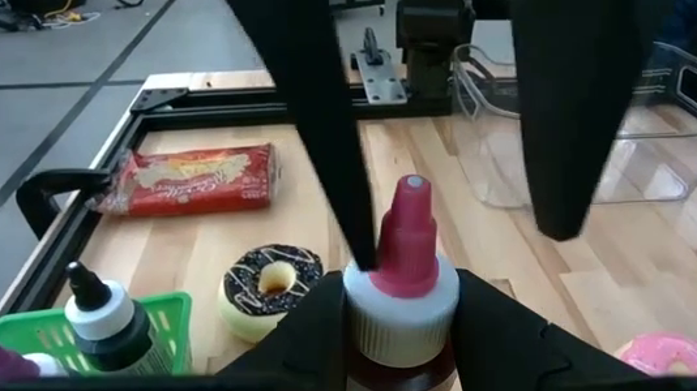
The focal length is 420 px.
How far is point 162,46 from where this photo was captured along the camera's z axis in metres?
3.145

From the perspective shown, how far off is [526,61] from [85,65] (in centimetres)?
340.9

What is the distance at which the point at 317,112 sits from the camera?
0.070 m

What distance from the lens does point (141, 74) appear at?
9.069 ft

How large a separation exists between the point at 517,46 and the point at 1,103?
3.149 meters

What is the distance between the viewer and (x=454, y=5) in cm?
46.3

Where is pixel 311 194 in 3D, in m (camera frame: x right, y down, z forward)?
(-0.037, 0.000, 0.431)

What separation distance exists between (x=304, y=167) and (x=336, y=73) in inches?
15.89

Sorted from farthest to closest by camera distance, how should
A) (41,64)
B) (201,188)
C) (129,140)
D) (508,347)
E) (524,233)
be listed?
(41,64), (129,140), (201,188), (524,233), (508,347)

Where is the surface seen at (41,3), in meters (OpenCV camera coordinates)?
(-2.431, -1.522, 3.476)

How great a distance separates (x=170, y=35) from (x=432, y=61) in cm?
331.5

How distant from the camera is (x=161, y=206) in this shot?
15.72 inches

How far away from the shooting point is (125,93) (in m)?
2.566

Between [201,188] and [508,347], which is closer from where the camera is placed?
[508,347]

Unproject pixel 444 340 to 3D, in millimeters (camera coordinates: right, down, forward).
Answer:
(21, 32, 91)

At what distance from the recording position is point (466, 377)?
0.087 m

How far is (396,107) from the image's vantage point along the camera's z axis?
547 mm

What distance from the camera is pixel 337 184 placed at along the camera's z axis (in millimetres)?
74

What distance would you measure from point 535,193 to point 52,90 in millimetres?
3162

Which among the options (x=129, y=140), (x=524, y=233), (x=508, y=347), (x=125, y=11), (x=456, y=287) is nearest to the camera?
(x=508, y=347)

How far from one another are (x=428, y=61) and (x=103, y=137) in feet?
6.931

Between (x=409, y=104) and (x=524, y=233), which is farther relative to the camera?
(x=409, y=104)

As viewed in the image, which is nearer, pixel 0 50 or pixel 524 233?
pixel 524 233
